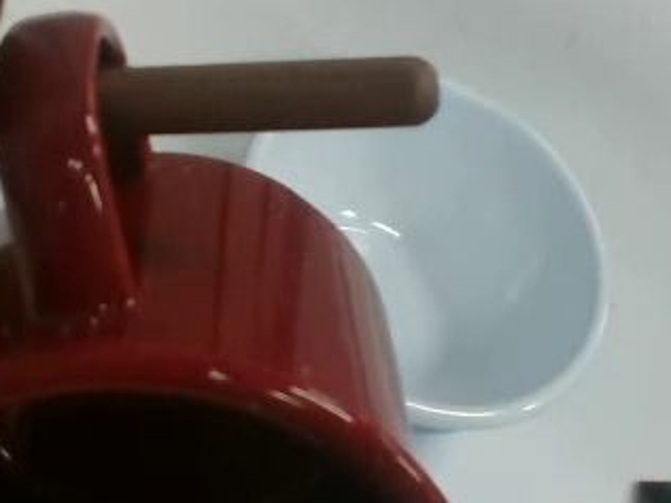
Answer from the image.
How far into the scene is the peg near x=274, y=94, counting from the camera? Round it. 0.17 meters
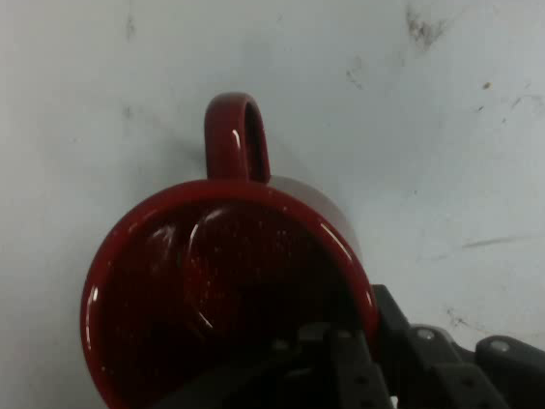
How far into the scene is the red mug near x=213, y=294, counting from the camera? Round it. 0.22 meters
